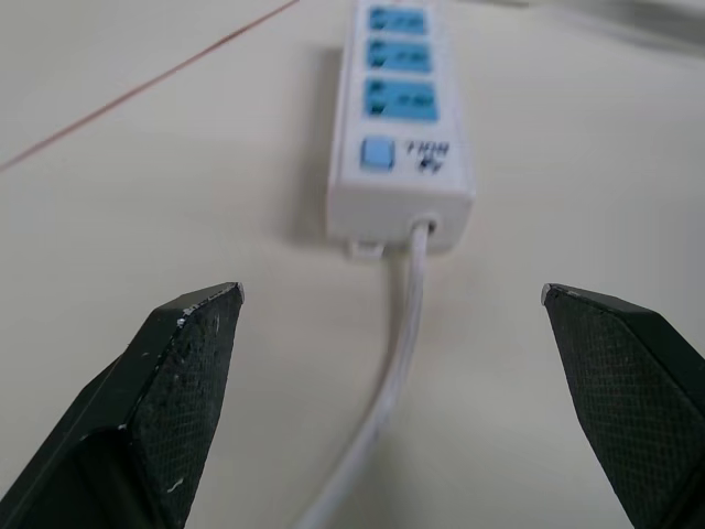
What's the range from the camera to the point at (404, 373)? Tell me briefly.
13 centimeters.
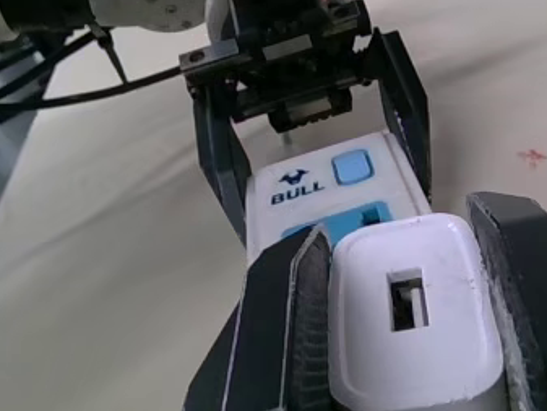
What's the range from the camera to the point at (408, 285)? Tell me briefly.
9 centimeters.
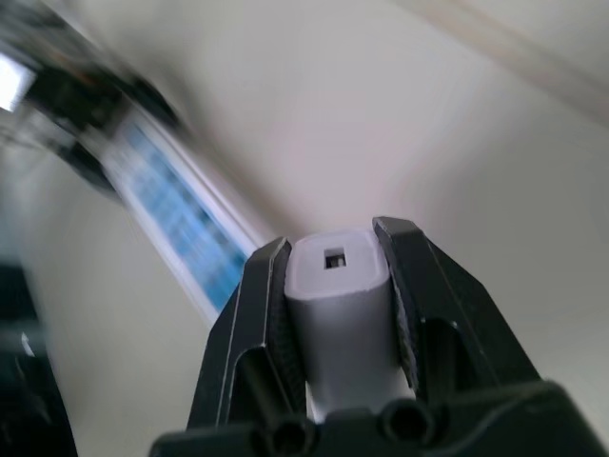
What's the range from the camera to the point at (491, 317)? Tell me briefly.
6 centimeters.
